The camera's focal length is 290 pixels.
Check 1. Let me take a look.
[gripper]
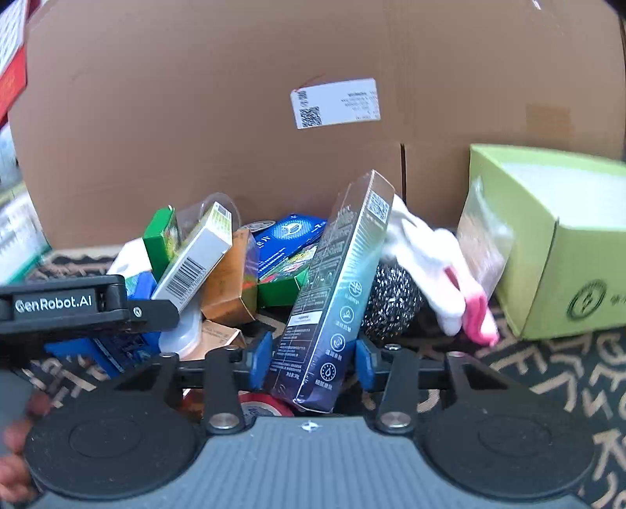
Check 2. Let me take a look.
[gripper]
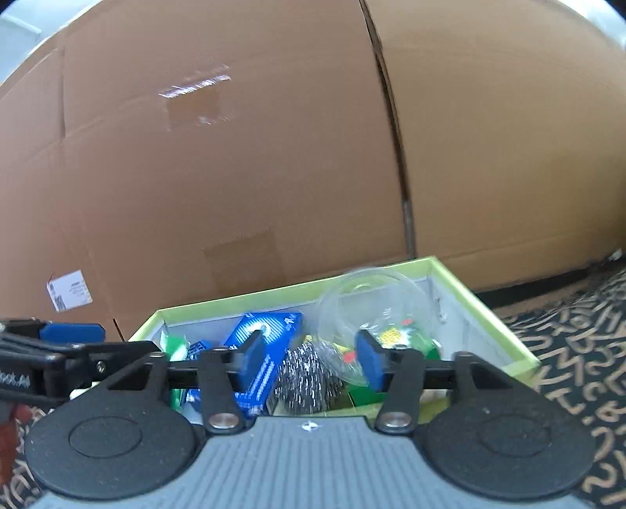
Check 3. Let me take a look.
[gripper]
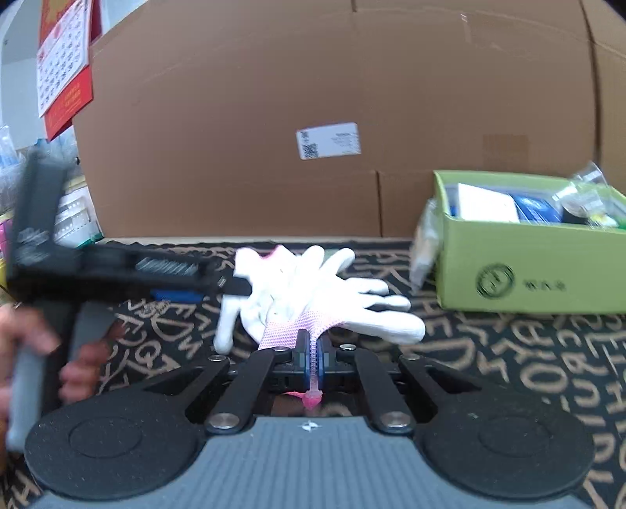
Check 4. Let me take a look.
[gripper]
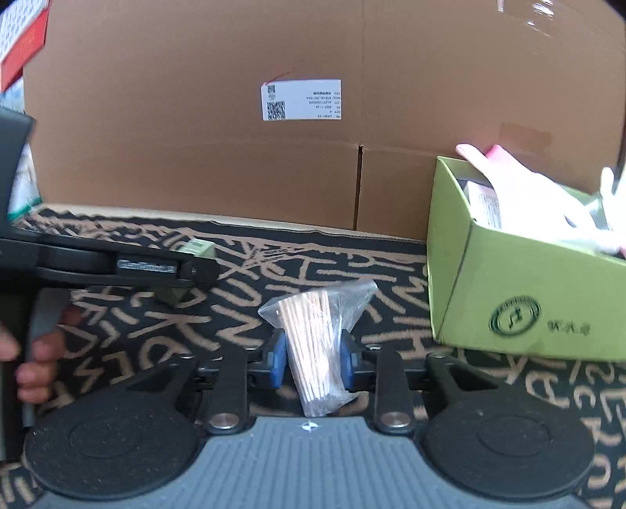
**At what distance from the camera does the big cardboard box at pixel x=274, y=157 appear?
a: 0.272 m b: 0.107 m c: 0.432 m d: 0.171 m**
a

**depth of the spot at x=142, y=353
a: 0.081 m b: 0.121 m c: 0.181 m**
c

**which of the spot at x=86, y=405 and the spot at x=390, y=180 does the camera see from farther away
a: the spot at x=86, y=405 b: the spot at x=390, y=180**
b

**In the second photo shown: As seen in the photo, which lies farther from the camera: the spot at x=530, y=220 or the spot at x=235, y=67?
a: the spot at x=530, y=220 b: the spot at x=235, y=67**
a

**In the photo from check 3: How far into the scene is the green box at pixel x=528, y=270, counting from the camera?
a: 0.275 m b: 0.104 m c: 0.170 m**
c

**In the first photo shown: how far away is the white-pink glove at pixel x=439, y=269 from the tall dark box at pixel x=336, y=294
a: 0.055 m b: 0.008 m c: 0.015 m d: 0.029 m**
a

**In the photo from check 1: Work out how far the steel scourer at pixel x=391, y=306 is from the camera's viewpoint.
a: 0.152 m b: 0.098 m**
a

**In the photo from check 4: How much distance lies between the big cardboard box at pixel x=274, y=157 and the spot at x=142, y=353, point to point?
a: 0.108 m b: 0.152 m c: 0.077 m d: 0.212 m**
d

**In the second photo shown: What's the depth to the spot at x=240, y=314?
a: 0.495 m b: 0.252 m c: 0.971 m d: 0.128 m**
b

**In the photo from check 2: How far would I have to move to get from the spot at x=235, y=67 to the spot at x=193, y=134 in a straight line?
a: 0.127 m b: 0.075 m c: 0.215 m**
b

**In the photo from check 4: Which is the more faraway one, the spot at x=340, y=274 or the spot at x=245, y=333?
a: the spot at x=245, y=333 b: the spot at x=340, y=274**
b

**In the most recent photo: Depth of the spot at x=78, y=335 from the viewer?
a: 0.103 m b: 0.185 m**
b

